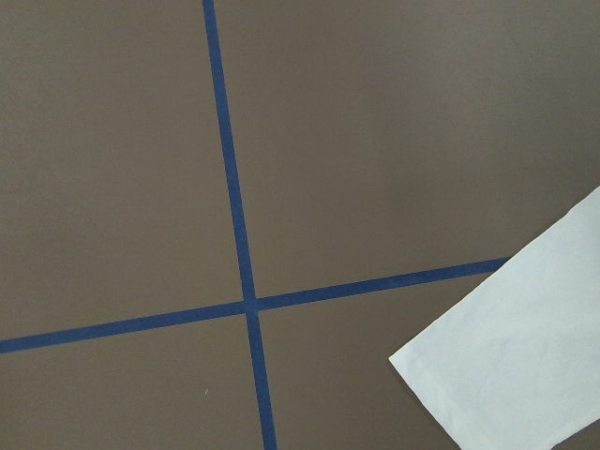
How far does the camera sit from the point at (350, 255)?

0.365 m

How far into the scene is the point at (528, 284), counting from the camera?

0.368 m

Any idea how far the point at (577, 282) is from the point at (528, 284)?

0.044 m

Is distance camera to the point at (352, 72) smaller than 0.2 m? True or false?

false

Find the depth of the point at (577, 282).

0.370 m

